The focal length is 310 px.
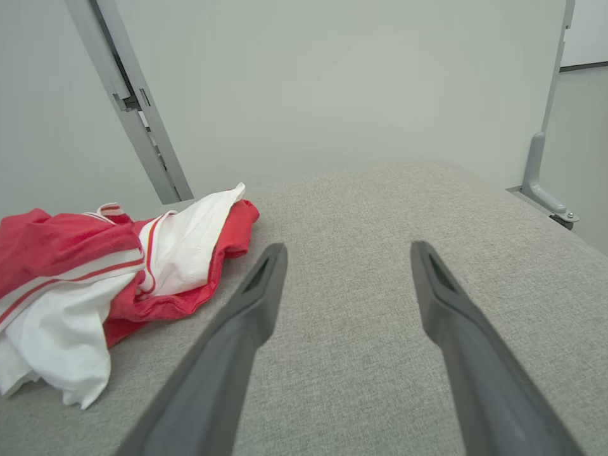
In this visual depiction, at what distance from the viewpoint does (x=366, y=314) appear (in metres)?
0.24

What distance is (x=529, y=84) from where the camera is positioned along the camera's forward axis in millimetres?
737

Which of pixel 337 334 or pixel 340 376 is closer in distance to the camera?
pixel 340 376

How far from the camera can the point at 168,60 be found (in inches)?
25.27

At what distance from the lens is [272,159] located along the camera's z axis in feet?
2.52

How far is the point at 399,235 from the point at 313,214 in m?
0.11

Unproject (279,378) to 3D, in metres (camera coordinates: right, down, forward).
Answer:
(-0.016, 0.099, 0.208)

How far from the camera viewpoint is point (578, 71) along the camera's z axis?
267.2 cm

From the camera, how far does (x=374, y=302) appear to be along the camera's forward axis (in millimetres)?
244

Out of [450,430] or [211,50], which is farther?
[211,50]

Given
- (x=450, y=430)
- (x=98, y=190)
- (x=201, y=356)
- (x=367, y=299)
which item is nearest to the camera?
(x=201, y=356)

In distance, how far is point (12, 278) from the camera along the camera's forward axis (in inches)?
9.22

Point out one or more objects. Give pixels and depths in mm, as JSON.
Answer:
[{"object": "garment", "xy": [78, 279], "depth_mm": 234}]

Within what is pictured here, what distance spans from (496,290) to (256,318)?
227 mm

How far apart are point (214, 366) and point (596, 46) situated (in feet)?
13.66

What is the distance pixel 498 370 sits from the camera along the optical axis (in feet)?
0.20

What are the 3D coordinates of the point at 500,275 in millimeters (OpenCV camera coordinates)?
(167, 40, 248)

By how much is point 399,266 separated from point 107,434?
238 millimetres
